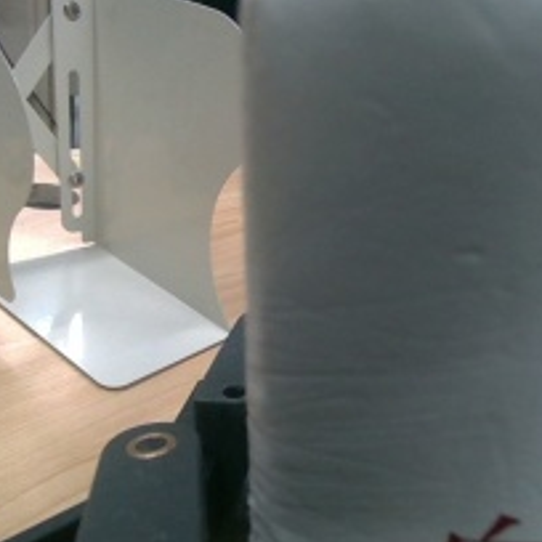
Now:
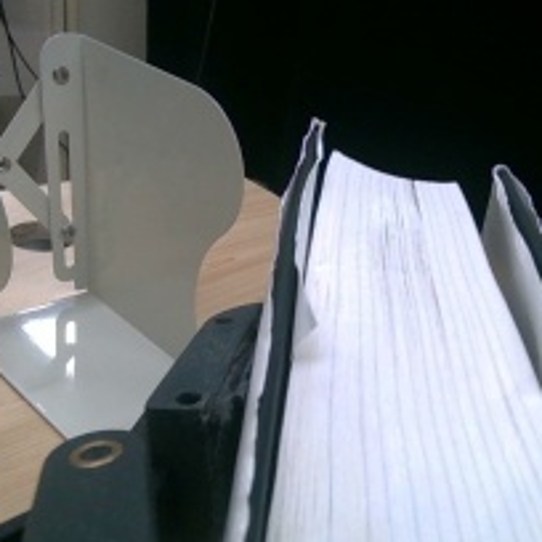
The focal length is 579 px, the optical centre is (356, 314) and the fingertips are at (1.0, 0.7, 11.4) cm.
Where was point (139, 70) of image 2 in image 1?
[158, 1]
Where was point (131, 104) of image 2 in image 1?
[145, 38]
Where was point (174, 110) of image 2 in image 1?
[191, 44]
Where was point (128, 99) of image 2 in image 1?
[142, 33]
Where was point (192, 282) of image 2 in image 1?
[206, 235]
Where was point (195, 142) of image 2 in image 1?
[209, 78]
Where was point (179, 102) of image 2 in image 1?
[199, 33]
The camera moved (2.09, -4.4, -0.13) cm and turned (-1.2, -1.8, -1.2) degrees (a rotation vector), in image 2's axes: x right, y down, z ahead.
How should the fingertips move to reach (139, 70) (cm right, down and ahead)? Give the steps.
Match in image 1: (158, 1)
Lens distortion: small
With the camera's turn undone = (158, 1) rotated by (1.2, 1.8, 1.2) degrees = (183, -16)
Shift in y = -16 - 70 = -86 px
Pixels from centre = -16 - 314 = -330 px
Depth = (focal length × move down - pixels from centre × move ahead) / shift = (579 × (-4.4) - (-330) × (-0.13)) / (-86) = (-2547.6 - 42.9) / (-86) = -2590.5 / (-86) = 30.1 cm
Right of the camera ≈ -11.4 cm
Down from the camera ≈ -12.8 cm
Offset = (right, down, depth) - fingertips = (-11.4, -12.8, 30.1) - (1.0, 0.7, 11.4) = (-12.4, -13.5, 18.7) cm
Is that point where the fingertips would close? no
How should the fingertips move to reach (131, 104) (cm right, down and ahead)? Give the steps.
Match in image 1: (145, 38)
Lens distortion: small
With the camera's turn undone = (145, 38) rotated by (1.2, 1.8, 1.2) degrees = (169, 22)
Shift in y = 22 - 104 = -82 px
Pixels from centre = 22 - 314 = -292 px
Depth = (focal length × move down - pixels from centre × move ahead) / shift = (579 × (-4.4) - (-292) × (-0.13)) / (-82) = (-2547.6 - 37.96) / (-82) = -2585.56 / (-82) = 31.5 cm
Right of the camera = (x - centre x) × depth / focal length = (131 - 356) × 31.5 / 579 = -12.2 cm
Down from the camera = (y - centre y) × depth / focal length = (104 - 314) × 31.5 / 579 = -11.4 cm
Offset = (right, down, depth) - fingertips = (-12.2, -11.4, 31.5) - (1.0, 0.7, 11.4) = (-13.2, -12.1, 20.1) cm
Is that point where the fingertips would close? no
